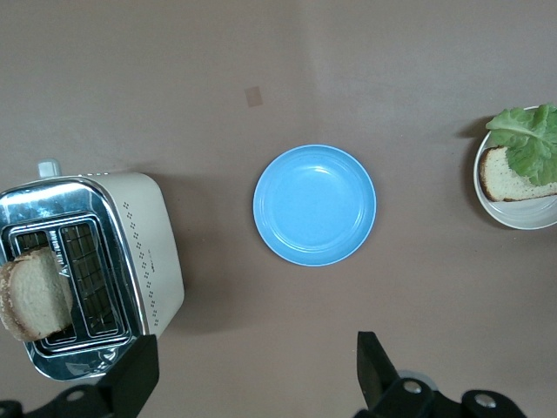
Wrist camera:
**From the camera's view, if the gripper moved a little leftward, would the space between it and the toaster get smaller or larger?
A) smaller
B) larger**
A) smaller

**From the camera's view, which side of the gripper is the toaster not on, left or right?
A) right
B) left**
A) right

